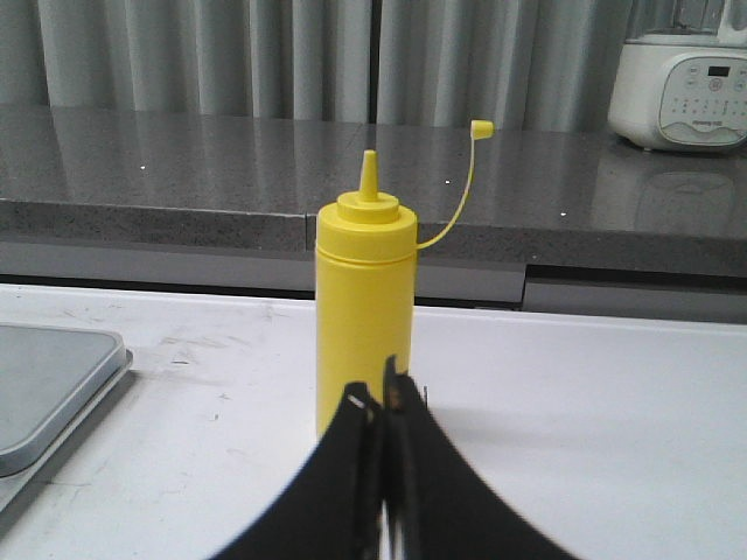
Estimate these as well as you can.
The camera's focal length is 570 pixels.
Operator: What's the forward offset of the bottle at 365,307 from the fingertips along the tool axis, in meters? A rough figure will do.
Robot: 0.21m
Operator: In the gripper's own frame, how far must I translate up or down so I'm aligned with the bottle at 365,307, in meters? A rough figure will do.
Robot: down 0.07m
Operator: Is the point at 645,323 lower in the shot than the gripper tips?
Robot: no
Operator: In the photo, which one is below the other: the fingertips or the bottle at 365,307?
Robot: the fingertips
